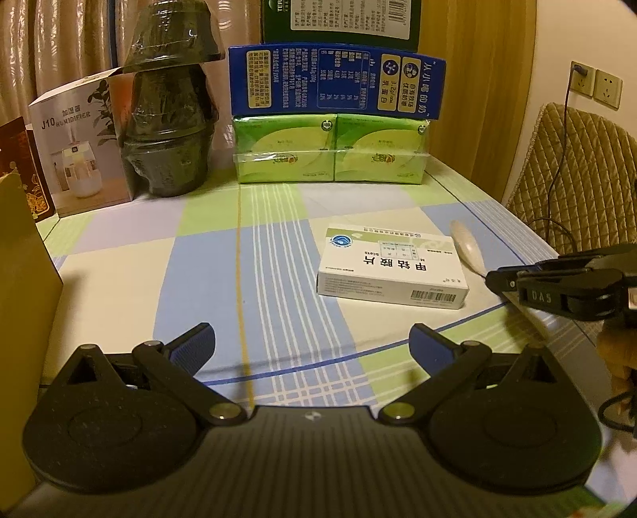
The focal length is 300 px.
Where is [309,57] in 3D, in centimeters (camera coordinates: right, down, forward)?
(-0.3, -23.4, 29.8)

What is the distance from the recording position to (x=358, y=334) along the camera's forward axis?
8.14 inches

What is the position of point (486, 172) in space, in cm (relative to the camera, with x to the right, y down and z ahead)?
(51.5, -24.3, 74.5)

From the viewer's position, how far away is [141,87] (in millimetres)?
274

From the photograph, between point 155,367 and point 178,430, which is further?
point 155,367

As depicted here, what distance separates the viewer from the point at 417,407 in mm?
61

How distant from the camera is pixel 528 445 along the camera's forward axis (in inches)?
1.53

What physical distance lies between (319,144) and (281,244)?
0.156 metres

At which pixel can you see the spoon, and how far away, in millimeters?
(468,247), 266 millimeters

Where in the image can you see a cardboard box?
(20, 319)

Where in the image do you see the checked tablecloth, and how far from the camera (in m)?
(247, 255), 0.274 m

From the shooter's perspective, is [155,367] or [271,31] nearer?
[155,367]

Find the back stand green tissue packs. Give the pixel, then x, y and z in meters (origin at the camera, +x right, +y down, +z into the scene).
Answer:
[329,148], at (0.022, -0.137, 0.368)

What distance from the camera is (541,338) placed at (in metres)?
0.193

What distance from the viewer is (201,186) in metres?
0.389

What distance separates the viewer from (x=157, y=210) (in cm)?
34.0

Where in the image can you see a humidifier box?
(84, 148)

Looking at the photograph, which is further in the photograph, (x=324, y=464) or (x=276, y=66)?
(x=276, y=66)

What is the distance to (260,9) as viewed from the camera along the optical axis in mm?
258

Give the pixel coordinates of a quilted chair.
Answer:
[569, 171]

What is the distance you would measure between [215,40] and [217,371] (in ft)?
1.182

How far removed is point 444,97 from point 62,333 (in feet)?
2.538

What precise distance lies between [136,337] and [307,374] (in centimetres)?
13.2
